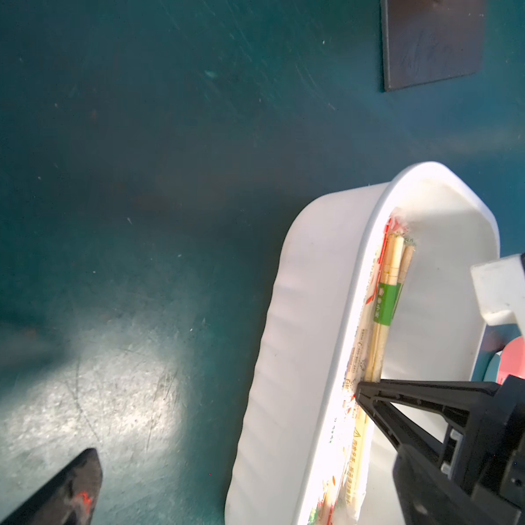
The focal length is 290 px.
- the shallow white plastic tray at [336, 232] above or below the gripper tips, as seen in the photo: Above
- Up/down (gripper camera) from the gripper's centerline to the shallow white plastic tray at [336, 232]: Up
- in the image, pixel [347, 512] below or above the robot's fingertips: Below
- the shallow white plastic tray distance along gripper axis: 6.4 centimeters
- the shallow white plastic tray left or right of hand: Right
